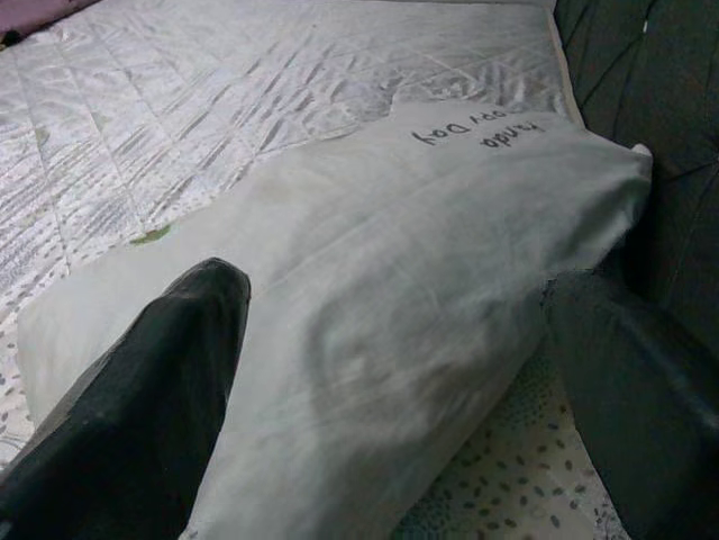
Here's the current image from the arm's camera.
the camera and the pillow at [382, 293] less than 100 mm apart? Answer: no
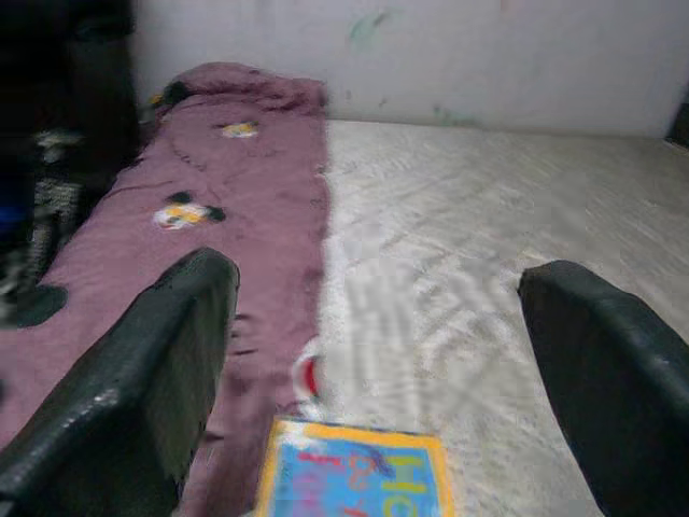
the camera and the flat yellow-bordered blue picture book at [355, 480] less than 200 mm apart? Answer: no
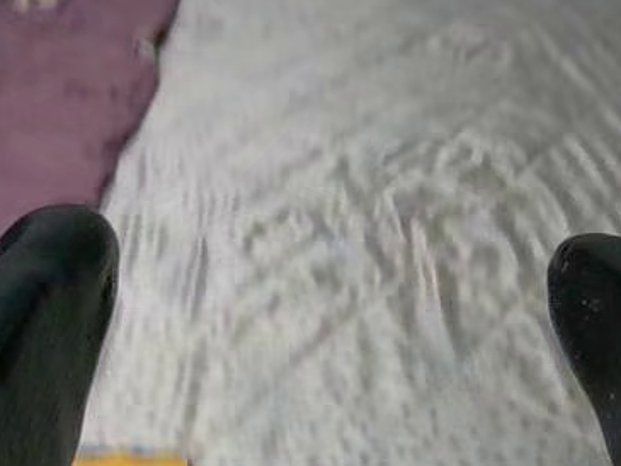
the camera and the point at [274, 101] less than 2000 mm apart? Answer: yes
